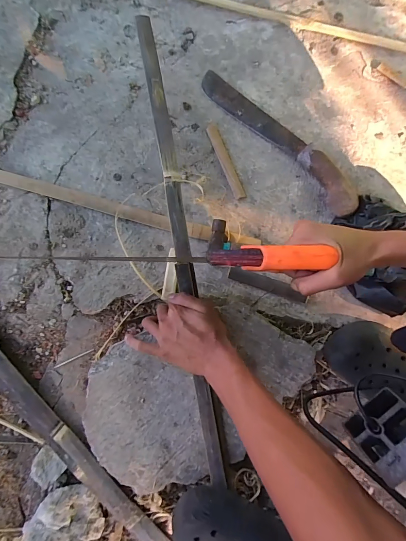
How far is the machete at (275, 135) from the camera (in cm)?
56.8
